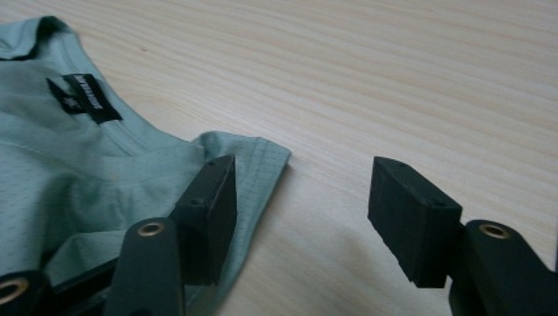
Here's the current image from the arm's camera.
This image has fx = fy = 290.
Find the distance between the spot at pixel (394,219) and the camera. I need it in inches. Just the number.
3.2

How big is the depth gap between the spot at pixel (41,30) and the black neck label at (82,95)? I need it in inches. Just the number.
1.8

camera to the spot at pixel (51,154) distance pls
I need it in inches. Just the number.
4.7

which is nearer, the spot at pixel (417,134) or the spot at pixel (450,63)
spot at pixel (417,134)

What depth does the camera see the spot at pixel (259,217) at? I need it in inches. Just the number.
5.0

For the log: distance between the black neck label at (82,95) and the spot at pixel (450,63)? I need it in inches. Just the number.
8.8

